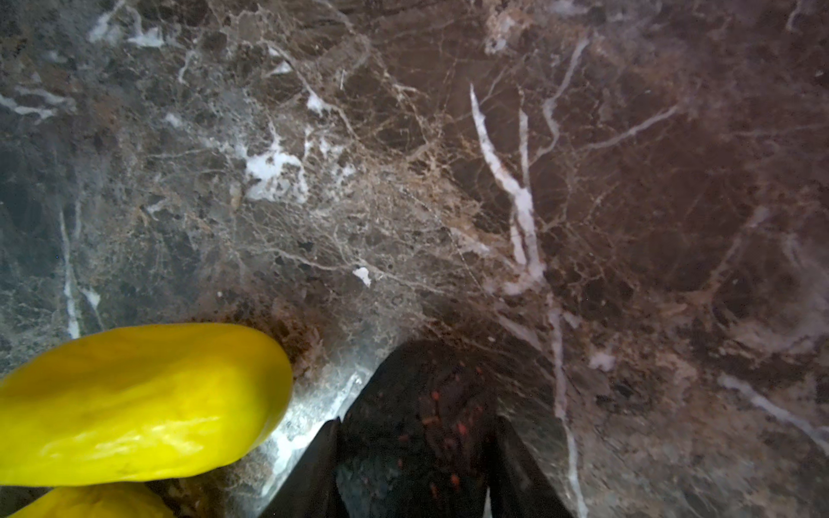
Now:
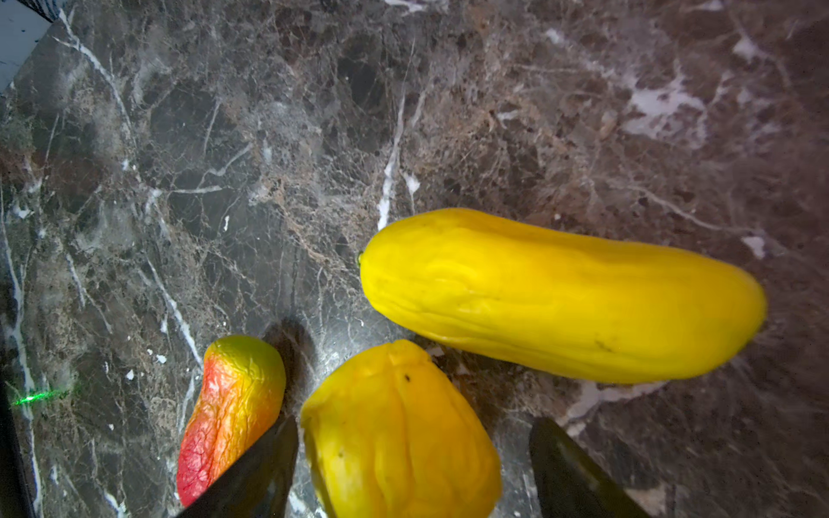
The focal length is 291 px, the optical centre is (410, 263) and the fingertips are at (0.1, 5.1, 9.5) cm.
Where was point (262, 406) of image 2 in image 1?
out of view
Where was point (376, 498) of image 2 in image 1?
out of view
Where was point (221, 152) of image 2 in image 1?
out of view
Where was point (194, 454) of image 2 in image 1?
out of view
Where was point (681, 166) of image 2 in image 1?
[298, 220]
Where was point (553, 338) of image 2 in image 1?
[83, 478]
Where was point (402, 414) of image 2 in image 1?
out of view
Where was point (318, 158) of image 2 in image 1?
out of view
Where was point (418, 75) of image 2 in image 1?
[68, 185]
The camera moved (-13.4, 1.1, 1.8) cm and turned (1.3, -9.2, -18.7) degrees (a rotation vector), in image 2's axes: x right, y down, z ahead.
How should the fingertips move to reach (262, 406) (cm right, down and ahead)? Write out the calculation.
Match in image 1: out of view, so can't triangulate
Depth ≈ 14.1 cm
Right of the camera ≈ -7.2 cm
Down from the camera ≈ 6.5 cm
From the fingertips = (right, down, depth) - fingertips = (-7.2, 6.5, 14.1) - (0.1, 5.1, 9.5) = (-7.3, 1.4, 4.6) cm
Would the fingertips close on that exact spot? no
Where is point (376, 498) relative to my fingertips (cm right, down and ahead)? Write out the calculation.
Match in image 1: out of view, so can't triangulate
Depth ≈ 8.0 cm
Right of the camera ≈ -0.9 cm
Down from the camera ≈ 6.0 cm
From the fingertips = (right, down, depth) - fingertips = (-0.9, 6.0, 8.0) - (0.1, 5.1, 9.5) = (-1.0, 0.9, -1.5) cm
Would the fingertips close on that exact spot? yes
